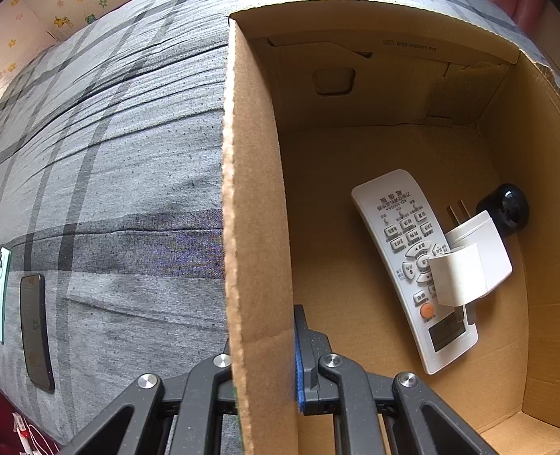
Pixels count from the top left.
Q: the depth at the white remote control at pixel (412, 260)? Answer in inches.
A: Approximately 5.3 in.
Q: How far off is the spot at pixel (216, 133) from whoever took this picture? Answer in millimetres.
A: It's 213 mm away.
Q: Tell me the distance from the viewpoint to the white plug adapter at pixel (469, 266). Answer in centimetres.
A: 10.5 cm from the camera.
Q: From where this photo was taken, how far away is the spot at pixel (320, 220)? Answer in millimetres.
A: 171 mm or so.
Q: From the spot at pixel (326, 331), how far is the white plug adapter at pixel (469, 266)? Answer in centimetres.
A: My estimate is 9.9 cm.
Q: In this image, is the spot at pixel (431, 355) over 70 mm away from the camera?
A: Yes.
